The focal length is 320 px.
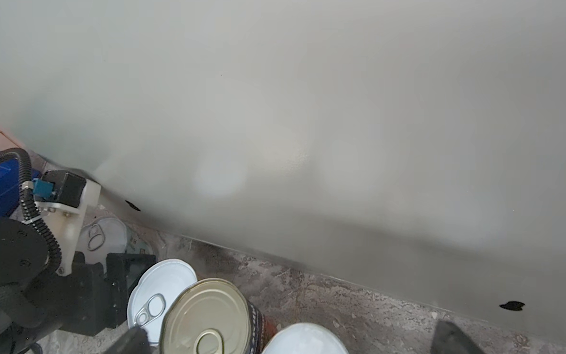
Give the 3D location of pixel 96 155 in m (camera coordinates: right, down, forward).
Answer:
(-0.161, -0.018, 0.278)

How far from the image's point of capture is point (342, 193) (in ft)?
0.630

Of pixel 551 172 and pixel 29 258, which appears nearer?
pixel 551 172

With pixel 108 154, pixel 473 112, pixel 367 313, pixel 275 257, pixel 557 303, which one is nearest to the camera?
pixel 473 112

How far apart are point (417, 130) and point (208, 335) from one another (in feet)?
0.676

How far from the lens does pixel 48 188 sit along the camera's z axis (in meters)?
0.313

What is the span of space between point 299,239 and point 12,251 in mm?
210

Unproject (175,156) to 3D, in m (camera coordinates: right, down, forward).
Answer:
(-0.077, -0.014, 0.228)

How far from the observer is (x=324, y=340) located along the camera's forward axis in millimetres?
244

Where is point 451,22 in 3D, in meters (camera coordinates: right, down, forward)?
(0.050, -0.043, 0.092)

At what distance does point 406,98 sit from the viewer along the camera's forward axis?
12.0cm

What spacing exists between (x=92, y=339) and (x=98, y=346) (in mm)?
12

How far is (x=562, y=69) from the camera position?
9.3cm

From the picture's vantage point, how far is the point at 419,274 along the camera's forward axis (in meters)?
0.258

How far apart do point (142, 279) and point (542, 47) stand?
0.355 meters

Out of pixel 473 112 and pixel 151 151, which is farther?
pixel 151 151

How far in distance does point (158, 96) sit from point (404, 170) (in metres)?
0.133

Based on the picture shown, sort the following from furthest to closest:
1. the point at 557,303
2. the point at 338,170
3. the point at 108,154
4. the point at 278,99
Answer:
the point at 108,154 > the point at 557,303 > the point at 338,170 > the point at 278,99

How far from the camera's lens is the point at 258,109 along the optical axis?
154mm

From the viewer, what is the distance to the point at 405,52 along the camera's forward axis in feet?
0.343

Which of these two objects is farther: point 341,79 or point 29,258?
point 29,258

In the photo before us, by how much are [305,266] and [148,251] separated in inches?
7.99

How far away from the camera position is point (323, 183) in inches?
7.52
